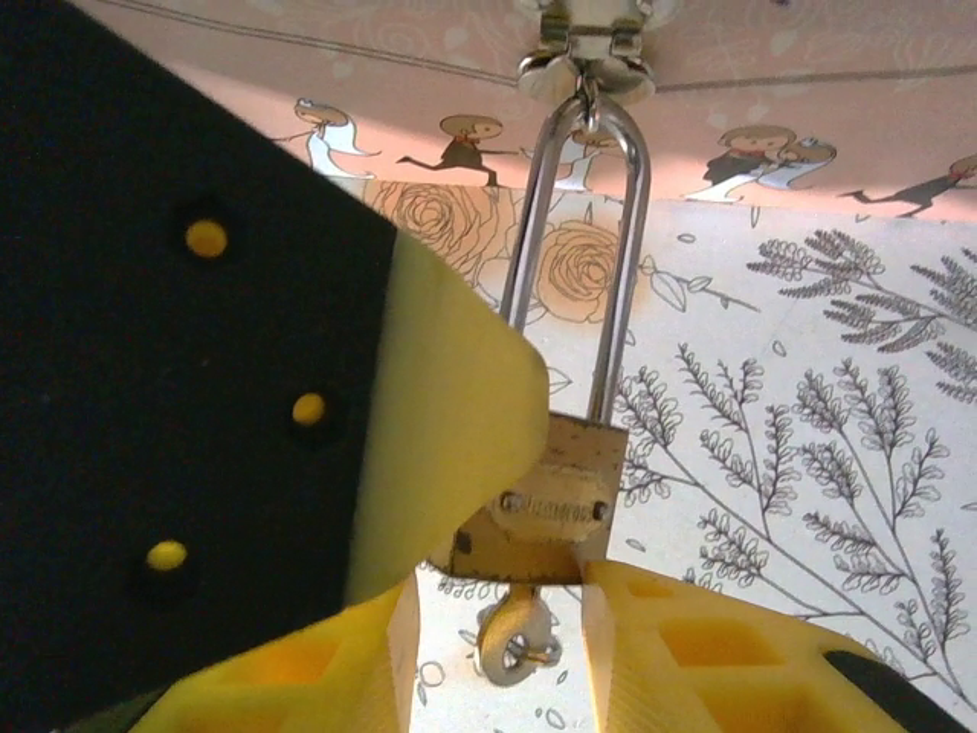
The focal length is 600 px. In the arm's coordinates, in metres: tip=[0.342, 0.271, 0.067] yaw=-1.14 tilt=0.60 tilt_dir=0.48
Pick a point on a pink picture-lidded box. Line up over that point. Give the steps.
Pink picture-lidded box: pixel (794, 154)
Spot straight below the gripper: (500, 593)
Offset right in the picture: about 0.063 m
Offset up in the picture: about 0.083 m
Picture right, in the arm's axes = (cos(yaw), sin(yaw)) = (cos(-1.14), sin(-1.14)) = (0.418, -0.909)
Picture up, in the arm's axes = (-sin(yaw), cos(yaw)) = (0.909, 0.418)
Move = offset right * picture right + offset up * picture up = 0.063 * (0.418, -0.909) + 0.083 * (0.909, 0.418) = (0.102, -0.023) m
Goal = tip + move = (0.342, 0.271) + (0.102, -0.023) = (0.444, 0.248) m
Length of the move = sqrt(0.102^2 + (-0.023)^2) = 0.105 m
Already lined up (within 0.02 m)? 0.105 >= 0.02, so no
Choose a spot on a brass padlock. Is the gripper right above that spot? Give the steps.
Brass padlock: pixel (544, 500)
Spot straight below the gripper: (500, 593)
Offset right in the picture: about 0.007 m
Offset up in the picture: about 0.015 m
Picture right, in the arm's axes = (cos(yaw), sin(yaw)) = (cos(-1.14), sin(-1.14)) = (0.418, -0.909)
Picture up, in the arm's axes = (-sin(yaw), cos(yaw)) = (0.909, 0.418)
Move = offset right * picture right + offset up * picture up = 0.007 * (0.418, -0.909) + 0.015 * (0.909, 0.418) = (0.017, 0.000) m
Goal = tip + move = (0.342, 0.271) + (0.017, 0.000) = (0.359, 0.271) m
Length of the move = sqrt(0.017^2 + 0.000^2) = 0.017 m
Lined up (within 0.02 m)? 0.017 < 0.02, so yes
